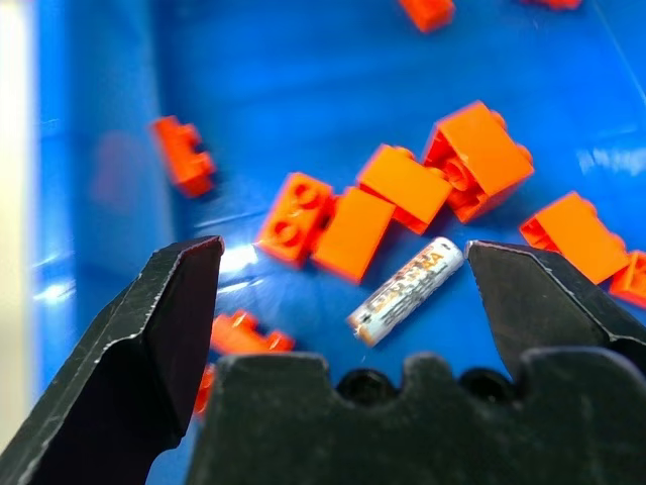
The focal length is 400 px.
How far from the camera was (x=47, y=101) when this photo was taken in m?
0.120

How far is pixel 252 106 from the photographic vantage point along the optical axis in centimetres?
17.1

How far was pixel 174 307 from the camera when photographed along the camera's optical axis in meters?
0.067

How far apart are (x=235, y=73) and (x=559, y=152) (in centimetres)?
14.1

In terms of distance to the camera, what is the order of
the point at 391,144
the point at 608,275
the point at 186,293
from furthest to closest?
the point at 391,144 → the point at 608,275 → the point at 186,293

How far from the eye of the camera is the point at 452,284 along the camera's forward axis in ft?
0.486

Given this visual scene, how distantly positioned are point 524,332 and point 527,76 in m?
0.140

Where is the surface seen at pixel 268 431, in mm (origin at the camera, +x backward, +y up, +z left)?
(-44, -21, 5)

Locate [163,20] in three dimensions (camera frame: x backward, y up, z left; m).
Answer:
(-0.183, 0.102, 0.072)

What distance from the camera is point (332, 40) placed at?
0.593 ft

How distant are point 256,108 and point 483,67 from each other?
0.101 meters

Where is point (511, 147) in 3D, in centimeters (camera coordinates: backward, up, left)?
(-13.0, 3.1, -6.4)

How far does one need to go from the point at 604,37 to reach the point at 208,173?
0.580ft

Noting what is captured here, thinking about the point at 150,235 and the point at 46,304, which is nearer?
the point at 46,304

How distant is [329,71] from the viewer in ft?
0.577

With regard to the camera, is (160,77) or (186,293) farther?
(160,77)

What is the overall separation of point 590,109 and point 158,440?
196 millimetres

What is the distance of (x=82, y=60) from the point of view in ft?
0.443

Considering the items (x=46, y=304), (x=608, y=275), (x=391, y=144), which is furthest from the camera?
(x=391, y=144)

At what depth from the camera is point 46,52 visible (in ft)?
0.413

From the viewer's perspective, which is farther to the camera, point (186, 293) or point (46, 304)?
point (46, 304)

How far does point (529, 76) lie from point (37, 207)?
0.629ft

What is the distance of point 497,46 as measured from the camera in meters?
0.177
